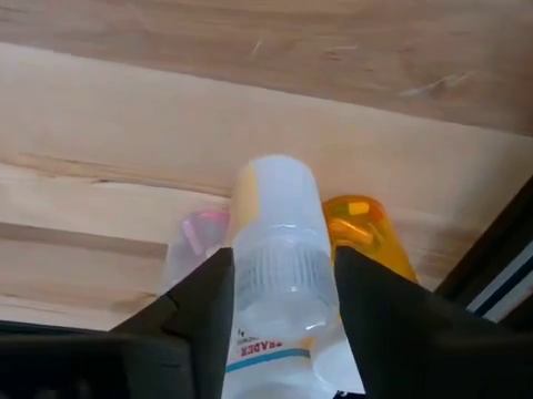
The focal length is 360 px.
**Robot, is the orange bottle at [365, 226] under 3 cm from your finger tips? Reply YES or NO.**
NO.

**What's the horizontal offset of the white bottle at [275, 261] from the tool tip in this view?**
Left 0.5 cm.

